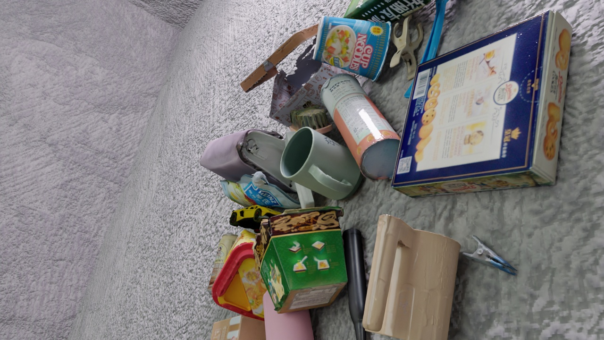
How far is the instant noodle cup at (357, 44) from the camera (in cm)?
70.5
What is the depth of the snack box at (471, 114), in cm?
49.1
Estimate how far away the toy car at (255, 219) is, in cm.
80.1
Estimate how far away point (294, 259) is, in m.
0.534
